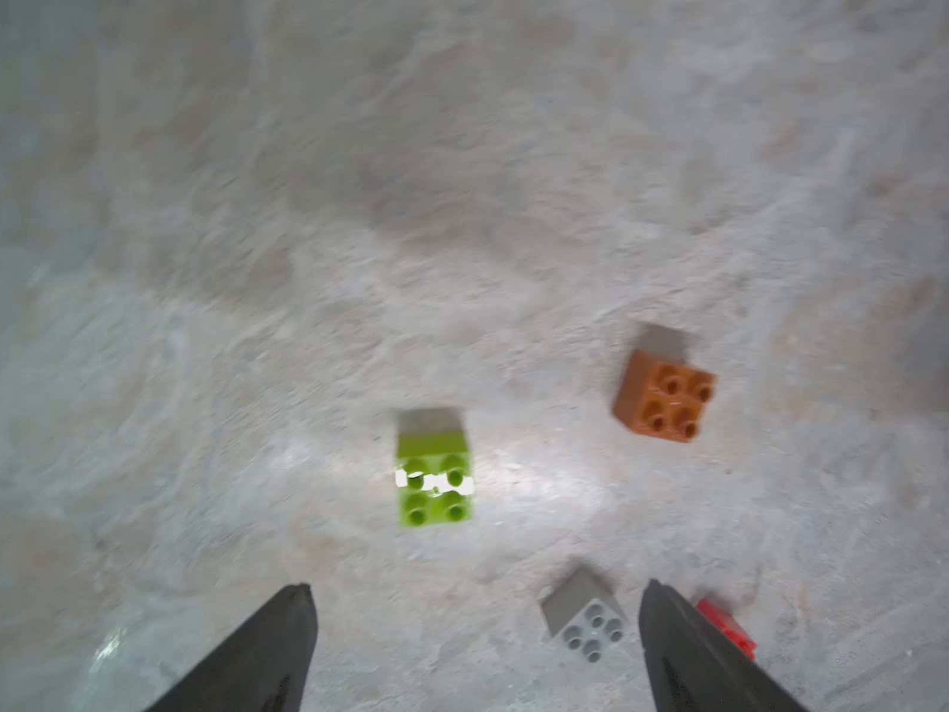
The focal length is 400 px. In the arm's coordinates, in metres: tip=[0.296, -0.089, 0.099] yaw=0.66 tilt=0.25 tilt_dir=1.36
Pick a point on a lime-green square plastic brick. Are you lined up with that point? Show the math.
Lime-green square plastic brick: pixel (434, 461)
Spot straight below the gripper: (445, 451)
Offset right in the picture ~ -0.004 m
Offset up in the picture ~ -0.004 m
Picture right, in the arm's axes = (cos(yaw), sin(yaw)) = (cos(0.66), sin(0.66)) = (0.790, 0.613)
Picture up, in the arm's axes = (-sin(yaw), cos(yaw)) = (-0.613, 0.790)
Move = offset right * picture right + offset up * picture up = -0.004 * (0.790, 0.613) + (-0.004) * (-0.613, 0.790) = (-0.001, -0.006) m
New position = tip + move = (0.296, -0.089) + (-0.001, -0.006) = (0.295, -0.095) m
Length of the move = sqrt((-0.001)**2 + (-0.006)**2) = 0.006 m
Lined up (within 0.02 m)? 0.006 < 0.02, so yes
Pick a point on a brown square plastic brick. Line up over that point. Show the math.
Brown square plastic brick: pixel (668, 391)
Spot straight below the gripper: (445, 451)
Offset right in the picture ~ 0.094 m
Offset up in the picture ~ 0.018 m
Picture right, in the arm's axes = (cos(yaw), sin(yaw)) = (cos(0.66), sin(0.66)) = (0.790, 0.613)
Picture up, in the arm's axes = (-sin(yaw), cos(yaw)) = (-0.613, 0.790)
Move = offset right * picture right + offset up * picture up = 0.094 * (0.790, 0.613) + 0.018 * (-0.613, 0.790) = (0.063, 0.072) m
New position = tip + move = (0.296, -0.089) + (0.063, 0.072) = (0.359, -0.017) m
Length of the move = sqrt(0.063**2 + 0.072**2) = 0.096 m
Lined up already (within 0.02 m)? 0.096 >= 0.02, so no
